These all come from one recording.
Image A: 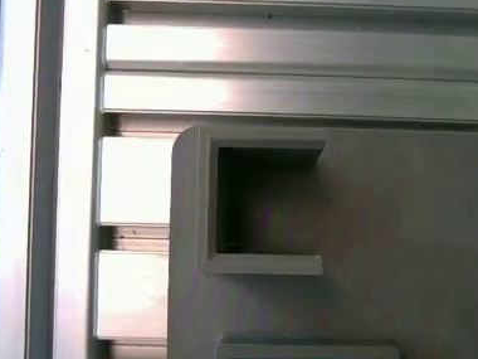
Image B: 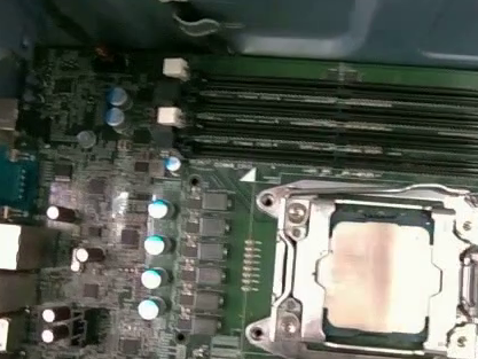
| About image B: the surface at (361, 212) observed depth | 18.5 cm. |
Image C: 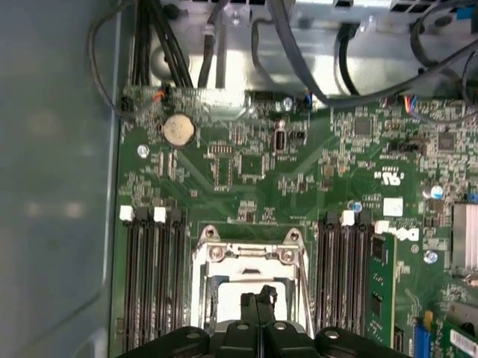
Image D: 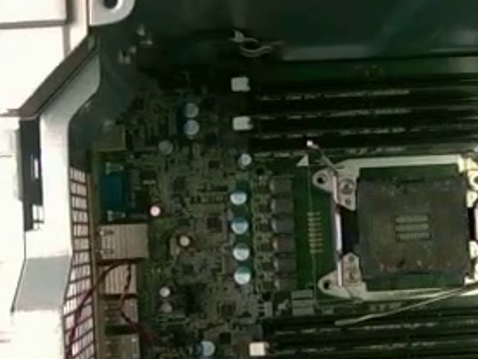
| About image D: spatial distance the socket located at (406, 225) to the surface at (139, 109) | 15.4 cm. |
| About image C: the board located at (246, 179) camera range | 19.8 cm. |
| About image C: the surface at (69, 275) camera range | 14.8 cm. |
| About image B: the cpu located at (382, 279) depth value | 17.6 cm. |
